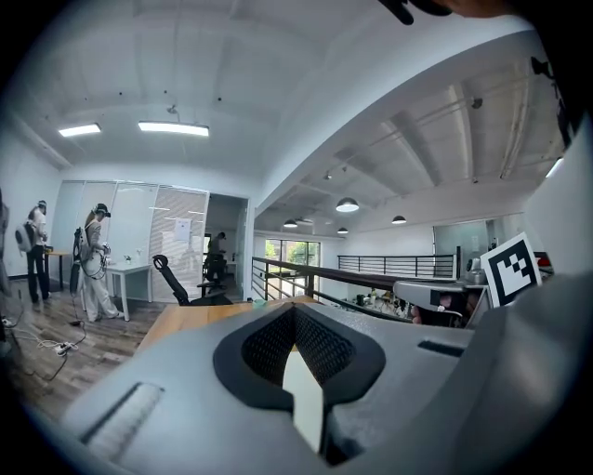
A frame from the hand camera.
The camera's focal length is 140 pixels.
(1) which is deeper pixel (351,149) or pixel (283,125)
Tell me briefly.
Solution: Pixel (351,149) is farther.
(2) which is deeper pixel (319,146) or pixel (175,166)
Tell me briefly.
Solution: Pixel (175,166) is farther.
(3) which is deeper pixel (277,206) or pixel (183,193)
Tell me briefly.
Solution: Pixel (277,206) is farther.
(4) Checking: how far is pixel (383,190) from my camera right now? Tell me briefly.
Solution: Its depth is about 15.5 feet.
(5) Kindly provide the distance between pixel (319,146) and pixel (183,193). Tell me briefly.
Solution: The distance is about 9.2 feet.
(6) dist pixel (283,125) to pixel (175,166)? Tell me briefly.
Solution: They're about 8.1 feet apart.
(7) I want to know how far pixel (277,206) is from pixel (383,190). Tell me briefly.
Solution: 14.8 feet
